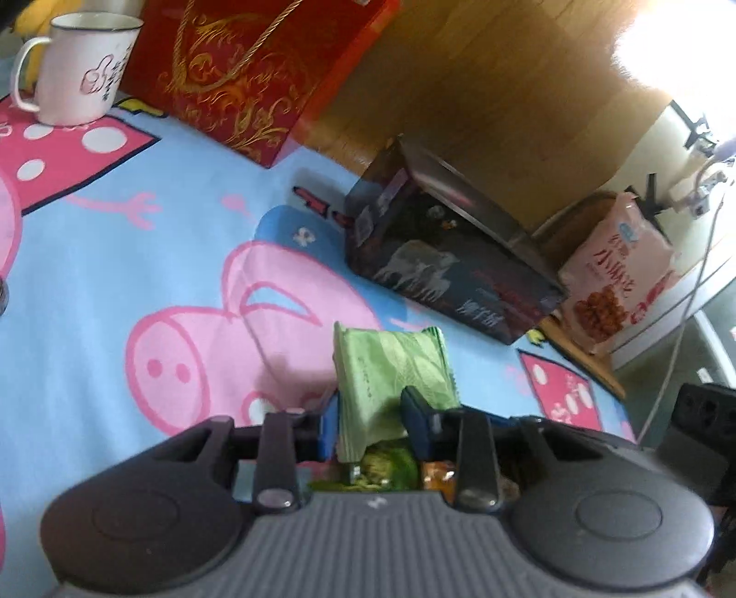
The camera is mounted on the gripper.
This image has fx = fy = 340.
Please identify which of the surface at column 399, row 107 and the surface at column 158, row 216 is nearest the camera.
Answer: The surface at column 158, row 216
Please determine how far apart the surface at column 399, row 107 and the surface at column 294, row 78 are. Round it.
Answer: 17 centimeters
Give the depth of the surface at column 445, row 55 relative to the camera. Round it.
Answer: 29 centimeters
Depth of the surface at column 500, row 357 from the viewer? Round it.
Answer: 32 centimeters
Depth estimate for the surface at column 294, row 78, please. Round it.
Answer: 22 centimeters
Depth estimate for the surface at column 206, row 177, please. Round it.
Answer: 22 centimeters
